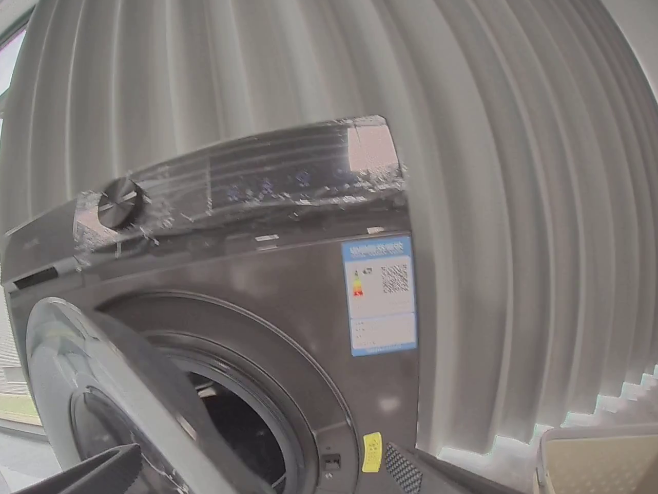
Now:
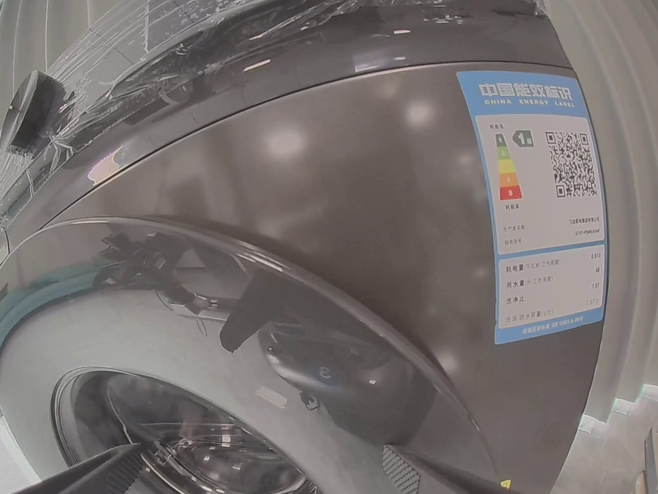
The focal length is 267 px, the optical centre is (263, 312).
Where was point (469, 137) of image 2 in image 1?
[342, 271]
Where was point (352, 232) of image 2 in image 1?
[291, 307]
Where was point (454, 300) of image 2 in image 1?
[332, 336]
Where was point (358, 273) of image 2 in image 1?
[292, 323]
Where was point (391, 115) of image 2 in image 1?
[310, 262]
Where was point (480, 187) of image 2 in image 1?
[344, 291]
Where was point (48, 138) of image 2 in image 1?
[138, 228]
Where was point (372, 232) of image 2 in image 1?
[299, 307]
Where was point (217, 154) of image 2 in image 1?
[238, 267]
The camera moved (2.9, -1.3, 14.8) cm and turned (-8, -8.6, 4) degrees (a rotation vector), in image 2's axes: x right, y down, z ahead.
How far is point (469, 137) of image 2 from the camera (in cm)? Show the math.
Same point in image 1: (342, 271)
Lens distortion: too large to triangulate
Depth: about 7.0 cm
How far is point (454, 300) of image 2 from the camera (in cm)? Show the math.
Same point in image 1: (332, 336)
Lens distortion: too large to triangulate
Depth: about 9.1 cm
